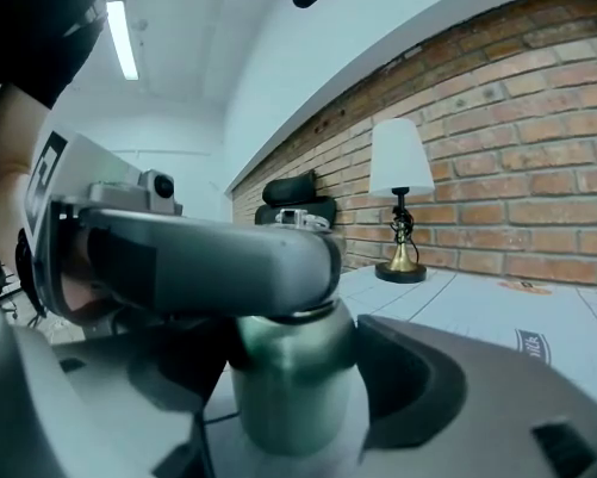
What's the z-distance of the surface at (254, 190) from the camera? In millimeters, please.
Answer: That's 1882 millimeters.
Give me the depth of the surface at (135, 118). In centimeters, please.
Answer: I'd say 220.0 centimeters.
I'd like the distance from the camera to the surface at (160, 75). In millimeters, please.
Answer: Somewhere near 1974 millimeters.
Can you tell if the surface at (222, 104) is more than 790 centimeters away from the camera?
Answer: no
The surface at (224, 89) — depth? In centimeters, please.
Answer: Depth: 281.3 centimeters.
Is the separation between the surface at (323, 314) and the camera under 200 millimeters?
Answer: yes
